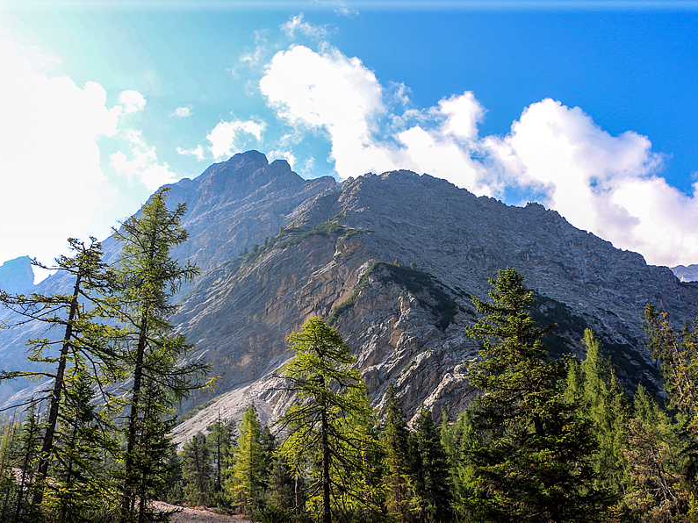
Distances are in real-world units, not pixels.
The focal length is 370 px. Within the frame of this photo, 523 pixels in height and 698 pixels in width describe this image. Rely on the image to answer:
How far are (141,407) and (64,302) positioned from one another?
457 cm

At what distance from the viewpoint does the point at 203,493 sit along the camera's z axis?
139 feet

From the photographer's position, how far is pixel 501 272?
14009 millimetres

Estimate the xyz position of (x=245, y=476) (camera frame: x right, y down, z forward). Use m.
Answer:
(-9.69, 20.23, 34.94)

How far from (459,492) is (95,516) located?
84.4 feet

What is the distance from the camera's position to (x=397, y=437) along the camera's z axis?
29011 mm

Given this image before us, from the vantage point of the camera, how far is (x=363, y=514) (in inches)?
801

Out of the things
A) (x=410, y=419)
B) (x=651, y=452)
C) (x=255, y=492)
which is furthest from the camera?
(x=410, y=419)

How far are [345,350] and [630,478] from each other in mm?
28441

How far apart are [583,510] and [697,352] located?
85.9 ft

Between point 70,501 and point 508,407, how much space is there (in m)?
13.4

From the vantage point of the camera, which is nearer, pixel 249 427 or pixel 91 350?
pixel 91 350

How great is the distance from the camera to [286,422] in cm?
1409

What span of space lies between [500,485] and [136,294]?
46.4 feet

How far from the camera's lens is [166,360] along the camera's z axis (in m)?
13.5

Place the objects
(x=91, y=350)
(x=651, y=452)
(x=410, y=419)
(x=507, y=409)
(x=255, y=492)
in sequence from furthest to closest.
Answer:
(x=410, y=419)
(x=255, y=492)
(x=651, y=452)
(x=507, y=409)
(x=91, y=350)

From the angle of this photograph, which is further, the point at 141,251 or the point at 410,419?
the point at 410,419

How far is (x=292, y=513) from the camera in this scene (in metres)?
15.2

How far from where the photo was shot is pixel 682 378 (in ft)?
83.0

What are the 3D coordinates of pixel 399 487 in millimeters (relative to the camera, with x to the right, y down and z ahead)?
(4010, 17548, 28352)

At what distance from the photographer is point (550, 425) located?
12.1 metres

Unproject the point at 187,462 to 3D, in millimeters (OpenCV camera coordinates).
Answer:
(-20074, 25038, 46534)

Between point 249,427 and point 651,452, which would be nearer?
point 651,452
